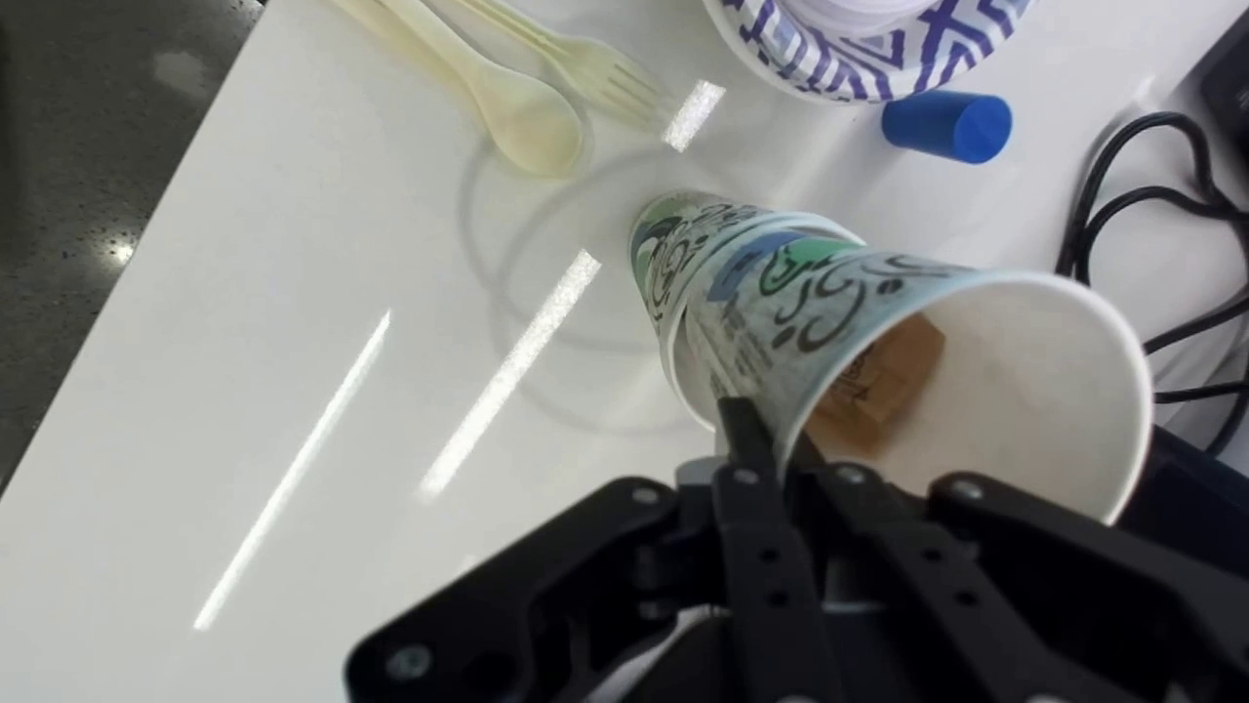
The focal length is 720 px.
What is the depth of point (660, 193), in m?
0.354
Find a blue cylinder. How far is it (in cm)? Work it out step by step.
Position in the image: (946, 125)
Edges: (881, 119), (1010, 132)
Span in pixels = sqrt((1010 - 881)^2 + (132 - 119)^2) = 130 px
Real span ≈ 6.3 cm
Distance from the camera = focal length * real span / span in pixels = 720 * 6.3 / 130 = 34.9 cm
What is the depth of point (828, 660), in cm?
7.7
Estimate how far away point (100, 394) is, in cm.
33.6
